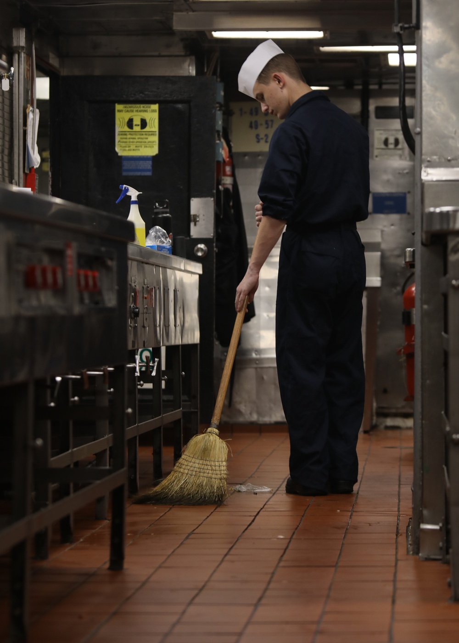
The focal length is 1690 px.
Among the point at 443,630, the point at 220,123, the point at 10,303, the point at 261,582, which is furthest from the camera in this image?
the point at 220,123

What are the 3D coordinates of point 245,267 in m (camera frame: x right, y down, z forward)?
(0.10, -0.35, 10.98)

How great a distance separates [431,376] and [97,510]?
170 cm

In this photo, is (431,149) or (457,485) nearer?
(457,485)

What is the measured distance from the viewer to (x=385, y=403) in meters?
12.0

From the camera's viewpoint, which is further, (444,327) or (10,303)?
(444,327)

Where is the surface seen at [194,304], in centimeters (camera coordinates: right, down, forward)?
(-18, -9, 852)

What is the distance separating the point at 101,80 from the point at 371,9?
191cm

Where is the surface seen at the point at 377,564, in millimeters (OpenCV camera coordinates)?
(398, 656, 4566)

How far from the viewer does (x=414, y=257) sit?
5340mm

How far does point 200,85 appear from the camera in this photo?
10.1 meters

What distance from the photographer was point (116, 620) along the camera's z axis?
143 inches

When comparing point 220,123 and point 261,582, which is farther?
point 220,123

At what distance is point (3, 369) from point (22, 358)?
163mm

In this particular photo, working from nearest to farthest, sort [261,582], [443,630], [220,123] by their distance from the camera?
[443,630], [261,582], [220,123]

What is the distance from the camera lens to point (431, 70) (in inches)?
183

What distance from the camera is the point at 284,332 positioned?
6754mm

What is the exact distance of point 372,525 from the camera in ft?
18.4

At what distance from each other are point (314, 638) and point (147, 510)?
2765 millimetres

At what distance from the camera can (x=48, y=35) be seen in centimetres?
1008

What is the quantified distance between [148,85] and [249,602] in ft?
21.7

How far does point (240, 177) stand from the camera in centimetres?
1191

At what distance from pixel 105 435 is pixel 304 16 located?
384cm
